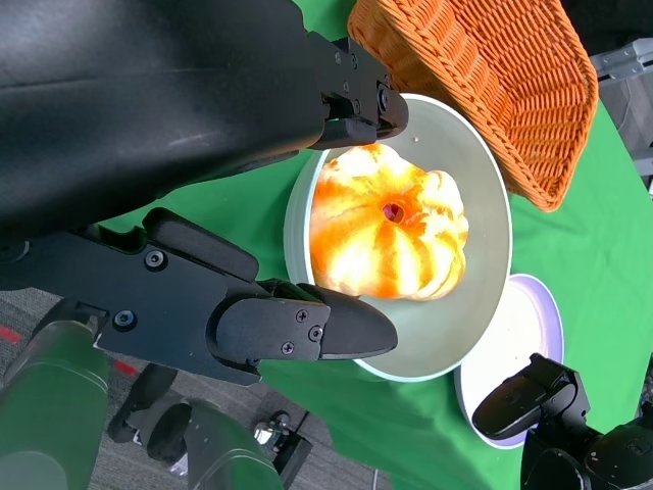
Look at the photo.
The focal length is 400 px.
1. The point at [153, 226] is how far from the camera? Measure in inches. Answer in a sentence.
The point at [153, 226] has a depth from the camera of 3.4 inches.
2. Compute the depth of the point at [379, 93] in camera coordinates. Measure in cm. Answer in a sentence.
The point at [379, 93] is at a depth of 12.8 centimeters.
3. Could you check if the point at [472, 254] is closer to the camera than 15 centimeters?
No.
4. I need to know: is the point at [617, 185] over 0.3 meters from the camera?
Yes.
